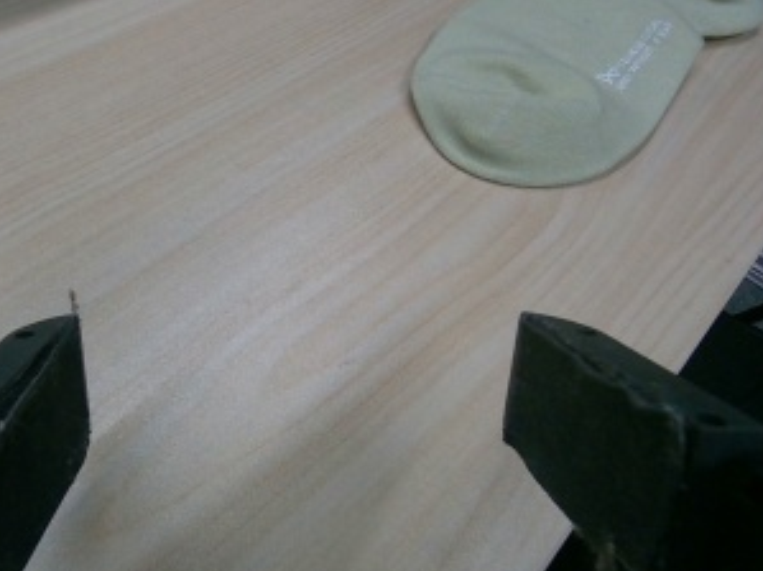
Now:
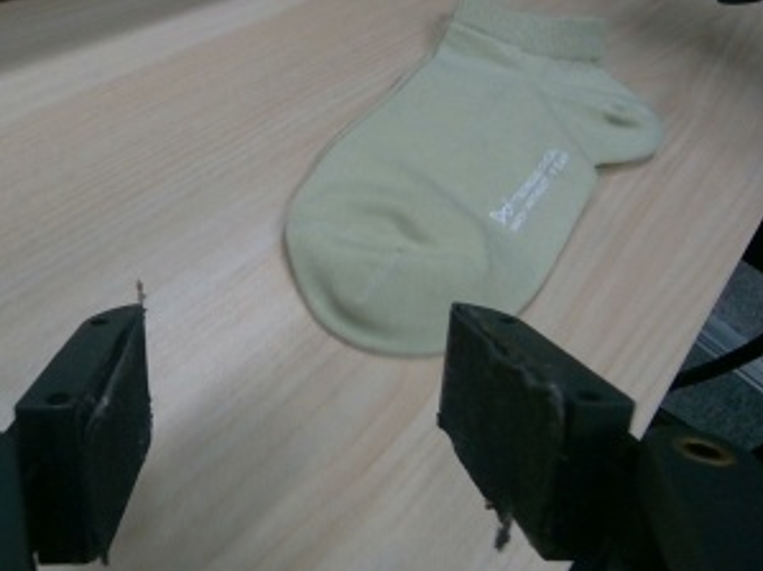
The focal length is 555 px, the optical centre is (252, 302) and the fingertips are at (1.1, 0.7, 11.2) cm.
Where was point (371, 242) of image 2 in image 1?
[492, 89]
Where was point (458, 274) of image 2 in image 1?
[574, 113]
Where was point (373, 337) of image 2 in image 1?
[498, 169]
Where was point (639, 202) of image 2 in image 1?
[744, 71]
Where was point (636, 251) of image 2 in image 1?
[744, 109]
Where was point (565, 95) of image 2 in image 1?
out of view
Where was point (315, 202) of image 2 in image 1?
[436, 63]
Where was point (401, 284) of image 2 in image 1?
[524, 119]
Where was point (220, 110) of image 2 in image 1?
out of view
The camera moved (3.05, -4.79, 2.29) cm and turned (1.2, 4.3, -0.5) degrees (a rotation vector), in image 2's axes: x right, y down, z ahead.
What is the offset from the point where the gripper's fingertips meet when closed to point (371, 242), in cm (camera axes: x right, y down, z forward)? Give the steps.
In image 1: (492, 89)
Lens distortion: small
With the camera's turn undone = (492, 89) rotated by (-1.2, -4.3, 0.5) degrees = (444, 110)
Shift in y = 110 − 242 = -132 px
Pixels from centre = 110 − 302 = -192 px
Depth = (focal length × move down − pixels from centre × move ahead) ÷ shift = (555 × (-4.79) − (-192) × 2.29) ÷ (-132) = (-2658.45 − (-439.68)) ÷ (-132) = -2218.77 ÷ (-132) = 16.8 cm
Right of the camera = (x − centre x) × depth ÷ focal length = (371 − 252) × 16.8 ÷ 555 = 3.6 cm
Down from the camera = (y − centre y) × depth ÷ focal length = (242 − 302) × 16.8 ÷ 555 = -1.8 cm
From the fingertips = (right, down, depth) − fingertips = (3.6, -1.8, 16.8) − (1.1, 0.7, 11.2) = (2.5, -2.5, 5.6) cm
Would the fingertips close on that exact spot? no
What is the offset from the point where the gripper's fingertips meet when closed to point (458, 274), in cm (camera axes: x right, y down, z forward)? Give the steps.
In image 1: (574, 113)
Lens distortion: small
With the camera's turn undone = (574, 113) rotated by (-1.2, -4.3, 0.5) degrees = (520, 135)
Shift in y = 135 − 274 = -139 px
Pixels from centre = 135 − 302 = -167 px
Depth = (focal length × move down − pixels from centre × move ahead) ÷ shift = (555 × (-4.79) − (-167) × 2.29) ÷ (-139) = (-2658.45 − (-382.43)) ÷ (-139) = -2276.02 ÷ (-139) = 16.4 cm
Right of the camera = (x − centre x) × depth ÷ focal length = (458 − 252) × 16.4 ÷ 555 = 6.1 cm
Down from the camera = (y − centre y) × depth ÷ focal length = (274 − 302) × 16.4 ÷ 555 = -0.8 cm
From the fingertips = (right, down, depth) − fingertips = (6.1, -0.8, 16.4) − (1.1, 0.7, 11.2) = (5.0, -1.5, 5.2) cm
Would the fingertips close on that exact spot? no
